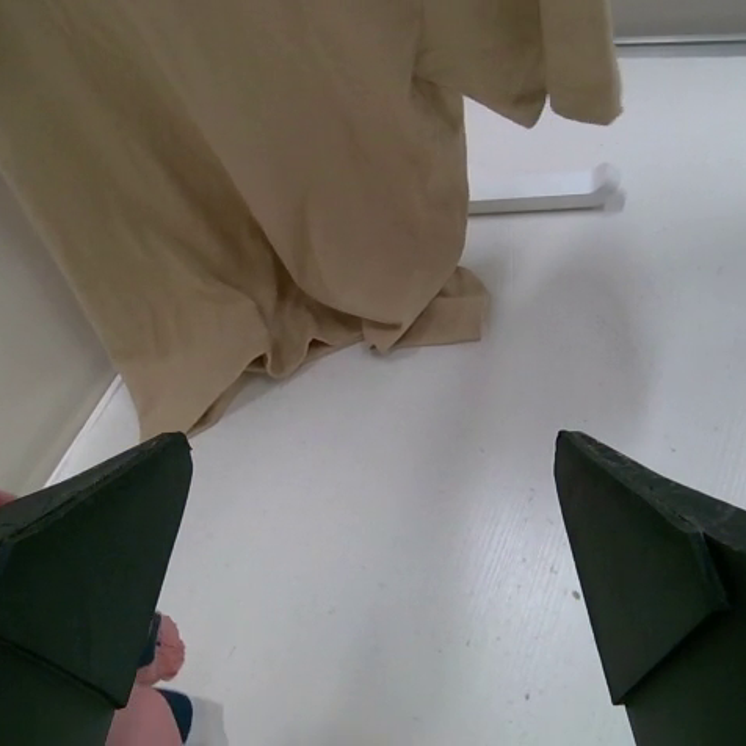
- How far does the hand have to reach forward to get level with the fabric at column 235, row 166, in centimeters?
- approximately 33.7 cm
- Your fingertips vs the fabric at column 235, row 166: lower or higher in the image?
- lower
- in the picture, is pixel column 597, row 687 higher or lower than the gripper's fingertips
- lower
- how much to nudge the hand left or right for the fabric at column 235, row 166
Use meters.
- 0.112 m to the left
